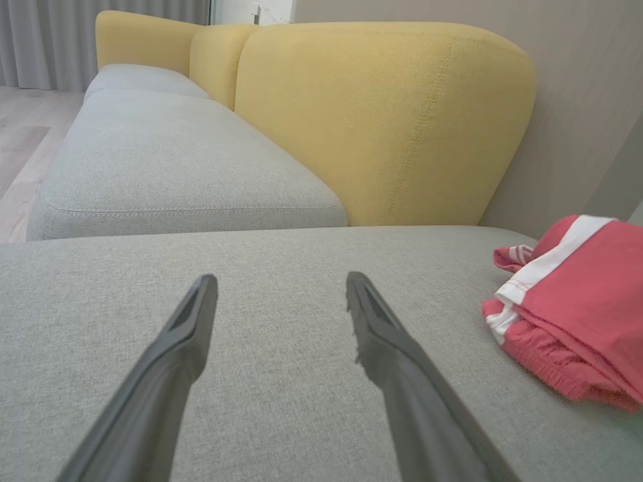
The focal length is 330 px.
The surface at [409, 29] and the surface at [444, 73] are 5.7 inches apart.
Looking at the surface at [115, 116] and the surface at [438, 388], the one further back is the surface at [115, 116].
The range from the camera to the surface at [253, 342] is 9.1 inches.
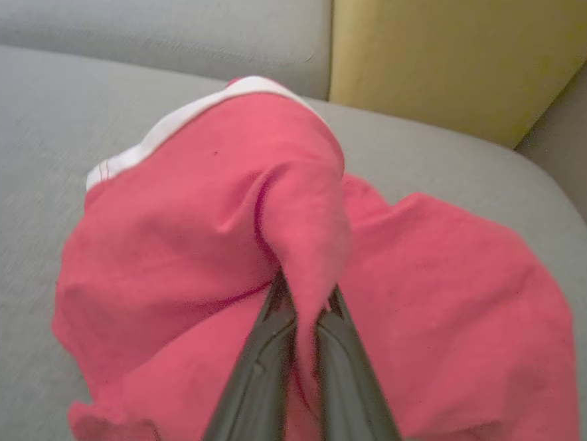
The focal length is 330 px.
The surface at [363, 203] and the surface at [422, 356] are 4.1 inches apart.
Looking at the surface at [363, 203] and the surface at [435, 140], the one further back is the surface at [435, 140].
The range from the camera to the surface at [419, 64] is 17.0 inches.
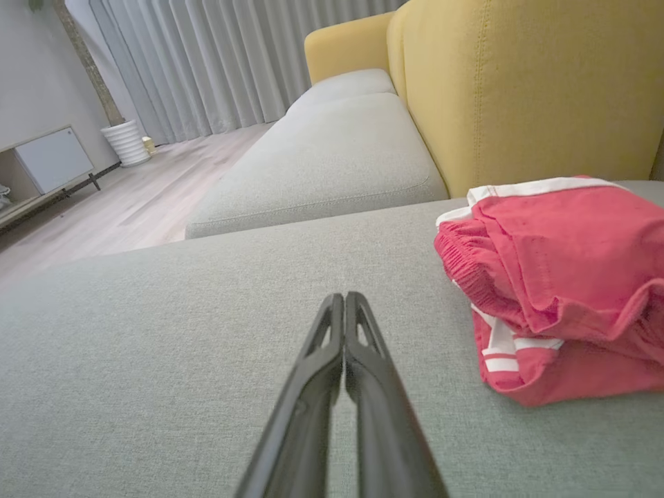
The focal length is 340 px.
The surface at [97, 322] and the surface at [220, 107] are 152.9 inches apart.
Looking at the surface at [24, 183] and the surface at [97, 322], the one further back is the surface at [24, 183].
The range from the camera to the surface at [220, 107] is 149.3 inches.
